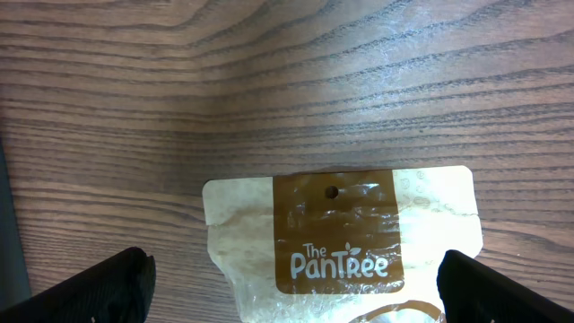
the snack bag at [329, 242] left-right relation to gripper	right
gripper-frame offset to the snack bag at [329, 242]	right by 2.4 cm, down by 3.8 cm and forward by 5.4 cm
